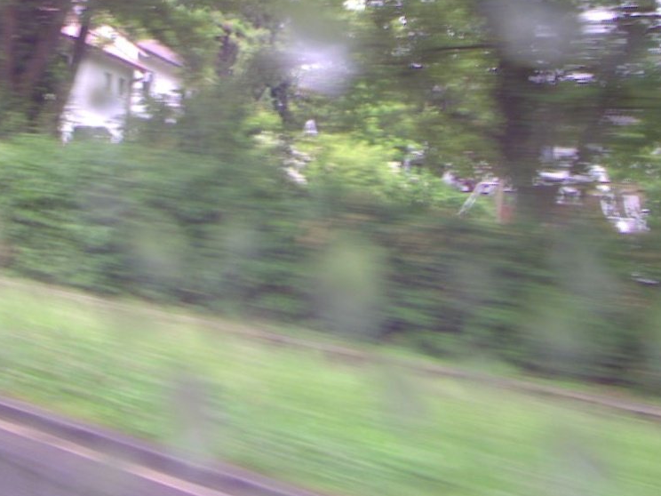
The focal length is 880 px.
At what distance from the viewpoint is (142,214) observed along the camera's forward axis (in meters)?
10.6

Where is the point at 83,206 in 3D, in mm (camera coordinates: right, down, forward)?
(-3149, -498, 10856)

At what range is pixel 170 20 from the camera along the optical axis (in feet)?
60.7

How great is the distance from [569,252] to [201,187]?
4137 mm

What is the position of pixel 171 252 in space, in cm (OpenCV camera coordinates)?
(-191, 4, 1026)

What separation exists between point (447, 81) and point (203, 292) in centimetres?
670

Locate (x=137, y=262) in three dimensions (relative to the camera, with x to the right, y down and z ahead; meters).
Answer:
(-2.37, 0.17, 10.56)

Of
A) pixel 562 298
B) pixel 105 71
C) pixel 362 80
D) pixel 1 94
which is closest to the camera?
pixel 562 298

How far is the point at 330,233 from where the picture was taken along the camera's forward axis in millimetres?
9287

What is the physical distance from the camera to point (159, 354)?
618 centimetres

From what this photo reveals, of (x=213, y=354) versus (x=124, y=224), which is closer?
(x=213, y=354)

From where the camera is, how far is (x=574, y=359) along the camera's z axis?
352 inches

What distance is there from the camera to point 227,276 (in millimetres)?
10158

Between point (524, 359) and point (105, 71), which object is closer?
point (524, 359)

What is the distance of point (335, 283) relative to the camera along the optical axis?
9.55 metres

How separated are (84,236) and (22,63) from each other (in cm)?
756

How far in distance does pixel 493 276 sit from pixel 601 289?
101cm

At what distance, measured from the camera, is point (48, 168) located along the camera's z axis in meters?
11.0

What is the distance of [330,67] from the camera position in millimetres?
10919

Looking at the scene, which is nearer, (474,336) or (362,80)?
(474,336)

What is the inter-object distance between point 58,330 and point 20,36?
1181cm

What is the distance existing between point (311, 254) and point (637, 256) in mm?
3289

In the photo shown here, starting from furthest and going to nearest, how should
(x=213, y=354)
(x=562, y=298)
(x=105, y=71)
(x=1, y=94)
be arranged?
(x=105, y=71) > (x=1, y=94) > (x=562, y=298) > (x=213, y=354)
